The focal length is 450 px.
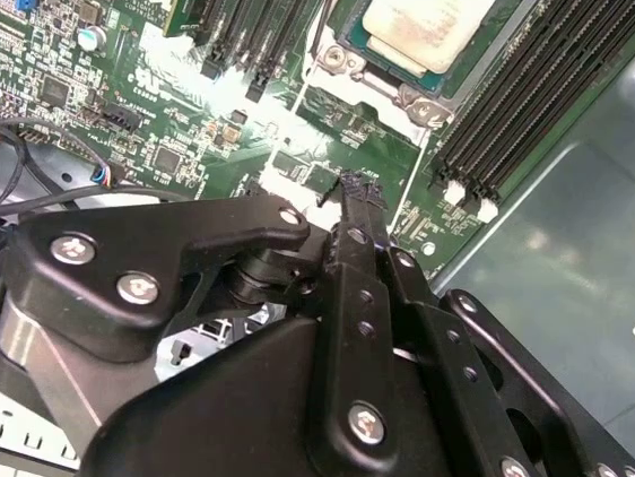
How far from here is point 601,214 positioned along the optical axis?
0.575 ft

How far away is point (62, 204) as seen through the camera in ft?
0.748

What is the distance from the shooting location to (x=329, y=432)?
59mm

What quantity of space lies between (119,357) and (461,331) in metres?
0.069

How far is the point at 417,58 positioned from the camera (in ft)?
0.615

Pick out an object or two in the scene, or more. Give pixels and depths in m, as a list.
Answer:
- pale silver cpu (426, 16): 0.178 m

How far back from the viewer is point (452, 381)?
0.264ft

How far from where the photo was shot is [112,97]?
211 millimetres

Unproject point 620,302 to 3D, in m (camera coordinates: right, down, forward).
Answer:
(0.104, 0.022, 0.151)

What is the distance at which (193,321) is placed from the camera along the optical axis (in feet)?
0.326

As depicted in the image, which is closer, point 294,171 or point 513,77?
point 513,77

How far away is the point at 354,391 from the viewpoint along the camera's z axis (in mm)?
67

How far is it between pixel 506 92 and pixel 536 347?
0.368ft

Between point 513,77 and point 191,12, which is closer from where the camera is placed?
point 191,12

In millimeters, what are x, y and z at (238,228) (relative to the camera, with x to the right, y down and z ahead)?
(-17, -2, 99)

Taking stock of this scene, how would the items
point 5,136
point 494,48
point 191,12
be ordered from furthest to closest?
1. point 5,136
2. point 494,48
3. point 191,12

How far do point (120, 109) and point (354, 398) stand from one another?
7.78 inches

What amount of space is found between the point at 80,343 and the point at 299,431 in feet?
0.114
